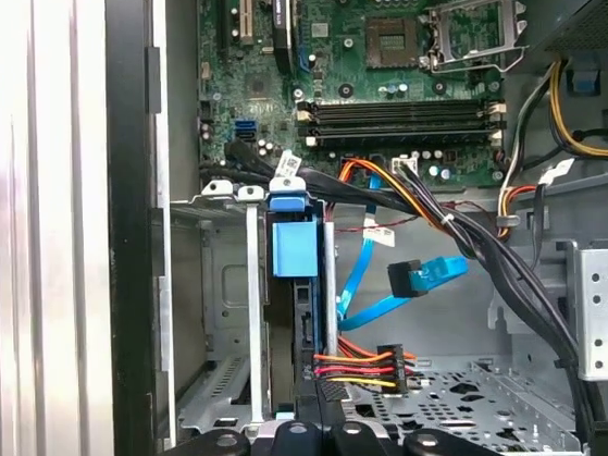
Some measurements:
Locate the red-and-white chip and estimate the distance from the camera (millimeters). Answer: can't see any red-and-white chip
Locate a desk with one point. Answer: no desk in this image
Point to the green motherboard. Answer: x=379, y=34
